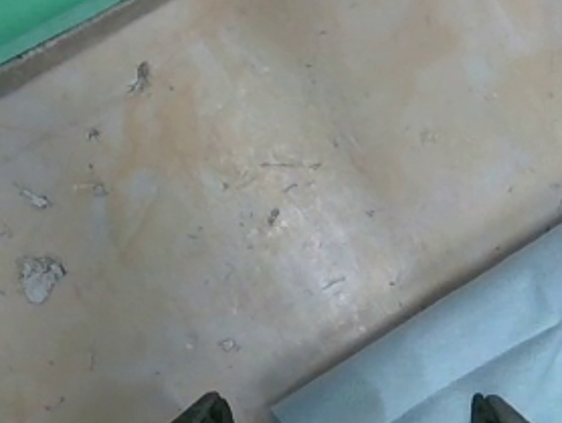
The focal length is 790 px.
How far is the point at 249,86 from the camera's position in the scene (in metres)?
0.169

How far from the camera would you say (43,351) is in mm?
151

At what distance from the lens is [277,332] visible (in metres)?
0.167

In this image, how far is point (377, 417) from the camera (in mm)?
169

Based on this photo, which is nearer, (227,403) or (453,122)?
(227,403)

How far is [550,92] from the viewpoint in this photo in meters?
0.195

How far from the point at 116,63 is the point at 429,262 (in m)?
0.079

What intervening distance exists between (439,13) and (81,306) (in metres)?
0.103

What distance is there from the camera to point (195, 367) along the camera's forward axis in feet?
0.526

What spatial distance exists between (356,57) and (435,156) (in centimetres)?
2.8

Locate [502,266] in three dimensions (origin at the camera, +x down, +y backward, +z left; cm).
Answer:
(1.3, -18.3, -5.2)

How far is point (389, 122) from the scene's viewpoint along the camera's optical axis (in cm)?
17.9

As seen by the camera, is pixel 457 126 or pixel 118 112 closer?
pixel 118 112

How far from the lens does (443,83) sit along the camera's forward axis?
185 mm

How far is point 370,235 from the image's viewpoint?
176 millimetres

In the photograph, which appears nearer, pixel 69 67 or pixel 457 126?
pixel 69 67

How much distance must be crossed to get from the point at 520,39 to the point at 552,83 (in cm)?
1.4

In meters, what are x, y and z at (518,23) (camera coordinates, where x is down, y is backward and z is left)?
(-0.045, -0.193, -0.058)

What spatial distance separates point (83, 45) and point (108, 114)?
0.044 feet

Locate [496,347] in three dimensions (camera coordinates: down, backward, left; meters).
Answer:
(0.032, -0.180, -0.050)
